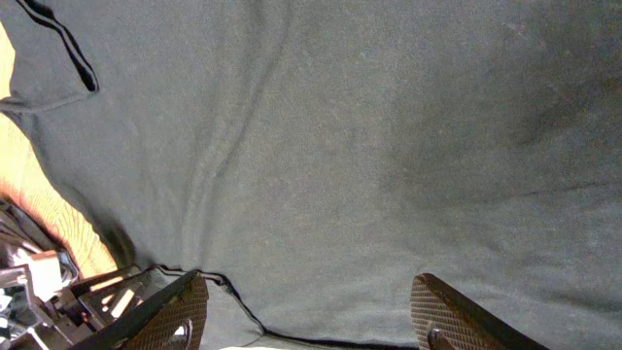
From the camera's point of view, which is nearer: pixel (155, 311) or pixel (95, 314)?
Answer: pixel (155, 311)
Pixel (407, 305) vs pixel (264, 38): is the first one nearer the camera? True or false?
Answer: false
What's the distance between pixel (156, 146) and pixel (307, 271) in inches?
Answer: 7.8
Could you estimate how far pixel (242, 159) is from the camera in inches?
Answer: 10.8
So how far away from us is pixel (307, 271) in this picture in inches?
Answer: 11.9
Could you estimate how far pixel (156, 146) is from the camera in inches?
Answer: 12.7
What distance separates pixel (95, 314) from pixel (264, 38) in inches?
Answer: 14.1
